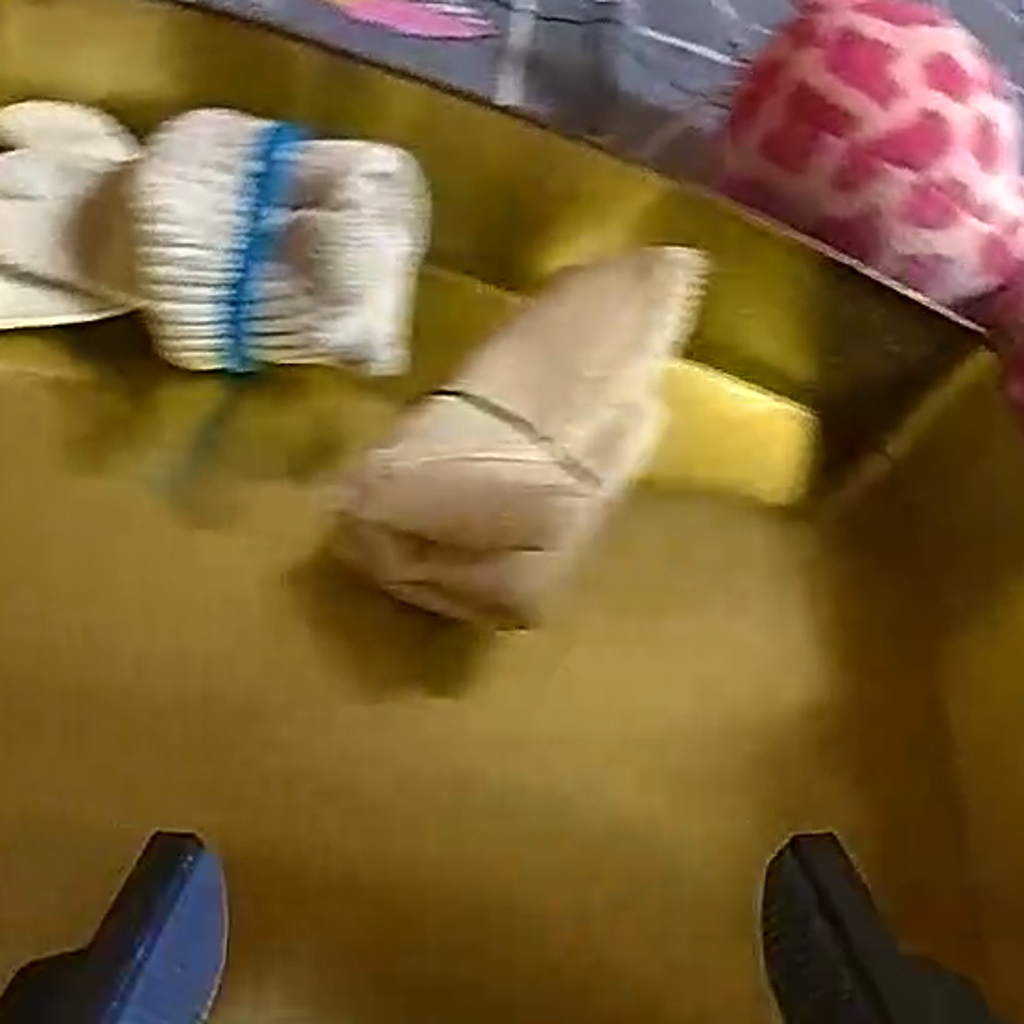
If the arm must approach the beige cloth roll seen at 517,462 from the side without crossing over the white blue-banded sock roll seen at 222,259 in the image, should it come from the left or right?
right
If the white blue-banded sock roll seen at 222,259 and the beige cloth roll seen at 517,462 swapped places, would the white blue-banded sock roll seen at 222,259 end up farther left in the picture?
no
